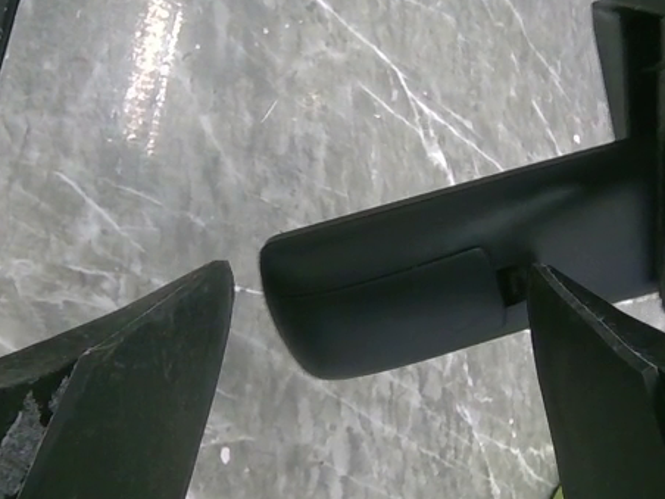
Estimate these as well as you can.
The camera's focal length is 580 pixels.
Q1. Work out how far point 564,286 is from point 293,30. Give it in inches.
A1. Just about 11 in.

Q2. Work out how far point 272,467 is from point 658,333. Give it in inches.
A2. Just about 11 in.

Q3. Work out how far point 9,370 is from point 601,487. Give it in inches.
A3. Just about 4 in.

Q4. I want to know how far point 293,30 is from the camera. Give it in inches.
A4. 14 in from the camera.

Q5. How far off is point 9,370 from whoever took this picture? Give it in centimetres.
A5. Its depth is about 9 cm.

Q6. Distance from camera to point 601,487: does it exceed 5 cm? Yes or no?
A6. Yes.

